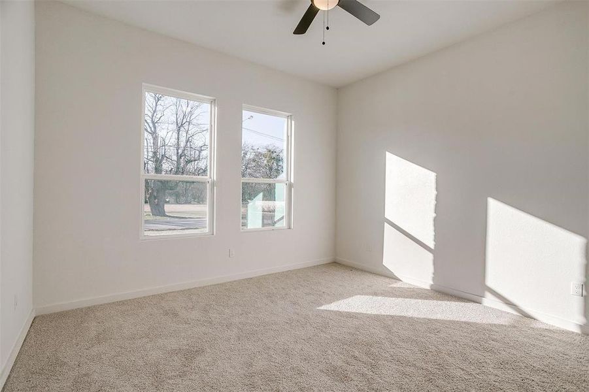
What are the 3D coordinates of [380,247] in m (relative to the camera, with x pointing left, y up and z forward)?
(-1.22, -0.74, 4.44)

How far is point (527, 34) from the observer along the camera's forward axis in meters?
3.01

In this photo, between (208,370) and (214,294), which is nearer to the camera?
(208,370)

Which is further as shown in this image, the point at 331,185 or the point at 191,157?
the point at 331,185

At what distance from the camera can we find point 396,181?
4.22m

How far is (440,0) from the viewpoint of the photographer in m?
2.82

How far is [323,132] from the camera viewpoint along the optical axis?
198 inches

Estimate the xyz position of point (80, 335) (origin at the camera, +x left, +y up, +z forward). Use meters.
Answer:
(1.68, -1.10, 2.47)

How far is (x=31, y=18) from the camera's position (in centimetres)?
264

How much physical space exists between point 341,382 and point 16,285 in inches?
91.4

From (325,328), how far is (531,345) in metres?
1.59

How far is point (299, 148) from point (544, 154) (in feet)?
9.58

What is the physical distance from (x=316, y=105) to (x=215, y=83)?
1.68 m

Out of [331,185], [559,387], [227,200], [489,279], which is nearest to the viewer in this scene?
[559,387]

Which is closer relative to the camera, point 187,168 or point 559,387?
point 559,387

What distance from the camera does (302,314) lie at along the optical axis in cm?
296

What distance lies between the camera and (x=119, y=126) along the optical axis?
324cm

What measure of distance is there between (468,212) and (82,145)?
13.3 feet

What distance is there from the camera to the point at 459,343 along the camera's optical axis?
243cm

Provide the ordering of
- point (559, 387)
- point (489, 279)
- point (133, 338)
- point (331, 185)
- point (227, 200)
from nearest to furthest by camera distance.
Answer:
point (559, 387) → point (133, 338) → point (489, 279) → point (227, 200) → point (331, 185)

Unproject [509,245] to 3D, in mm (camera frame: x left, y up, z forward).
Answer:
(-2139, -497, 3115)

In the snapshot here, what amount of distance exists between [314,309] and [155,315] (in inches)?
59.1

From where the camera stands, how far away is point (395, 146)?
4.24 metres
